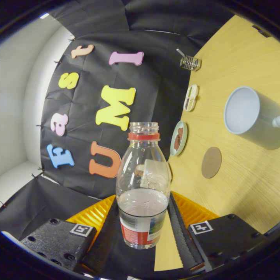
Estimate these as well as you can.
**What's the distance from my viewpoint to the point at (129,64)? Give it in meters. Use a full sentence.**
Relative to the camera, the point at (129,64) sits at a depth of 0.868 m.

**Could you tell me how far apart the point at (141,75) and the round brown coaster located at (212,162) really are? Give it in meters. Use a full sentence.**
Going straight from the point at (141,75) to the round brown coaster located at (212,162) covers 0.860 m.

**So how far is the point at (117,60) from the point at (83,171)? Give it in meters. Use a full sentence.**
The point at (83,171) lies at a distance from the point at (117,60) of about 1.175 m.

